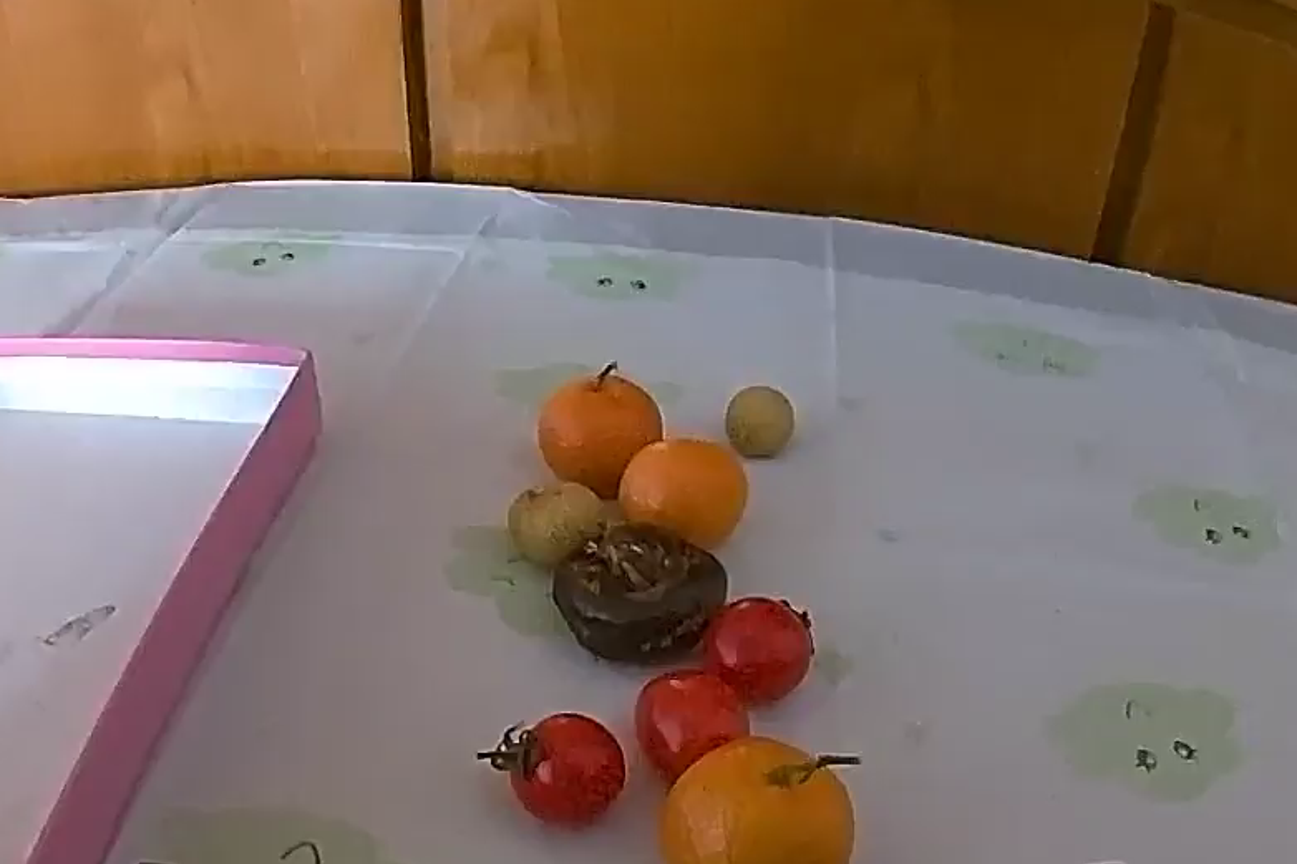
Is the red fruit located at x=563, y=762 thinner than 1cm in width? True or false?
false
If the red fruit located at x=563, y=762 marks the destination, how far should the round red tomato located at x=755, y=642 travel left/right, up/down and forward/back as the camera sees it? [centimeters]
left by 4.5cm, down by 2.4cm, back by 2.9cm
